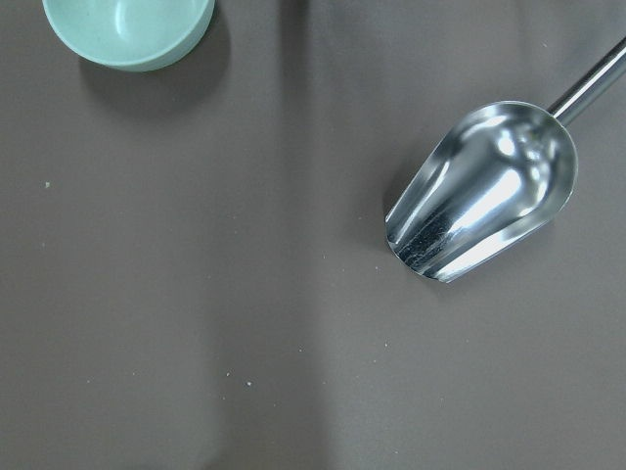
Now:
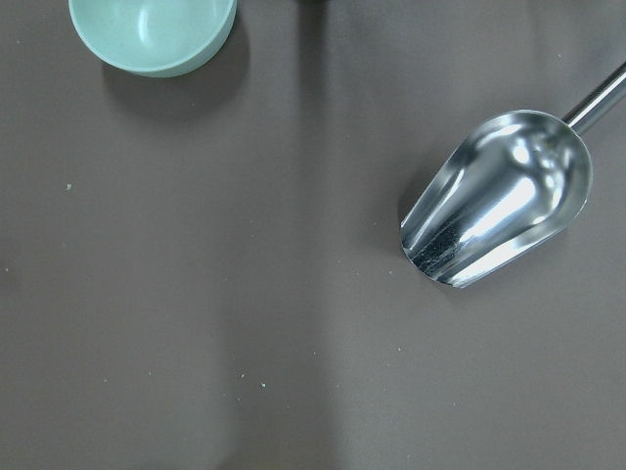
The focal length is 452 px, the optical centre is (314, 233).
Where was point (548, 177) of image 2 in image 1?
[533, 169]
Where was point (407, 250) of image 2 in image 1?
[393, 244]
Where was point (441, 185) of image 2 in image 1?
[426, 177]
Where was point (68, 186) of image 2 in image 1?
[47, 184]
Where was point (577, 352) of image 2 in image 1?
[564, 345]
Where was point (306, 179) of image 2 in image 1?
[290, 174]
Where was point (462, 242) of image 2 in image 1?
[448, 236]
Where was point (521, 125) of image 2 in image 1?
[506, 117]
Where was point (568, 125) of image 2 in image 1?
[553, 116]
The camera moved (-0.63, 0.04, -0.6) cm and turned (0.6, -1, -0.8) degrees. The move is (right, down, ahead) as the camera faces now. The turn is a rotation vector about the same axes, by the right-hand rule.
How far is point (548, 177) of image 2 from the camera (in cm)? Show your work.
Match in image 1: (533, 169)
Lens distortion: small
Without the rotation = (533, 169) rotated by (-0.6, 1, 0.8) degrees = (543, 176)
Disparity in x = 543 − 548 = -5 px, too small to triangulate
Estimated depth ≈ 32.9 cm
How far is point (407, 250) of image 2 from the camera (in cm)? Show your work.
Match in image 1: (393, 244)
Lens distortion: small
Without the rotation = (393, 244) rotated by (-0.6, 1, 0.8) degrees = (401, 250)
Disparity in x = 401 − 407 = -6 px, too small to triangulate
Estimated depth ≈ 36.5 cm
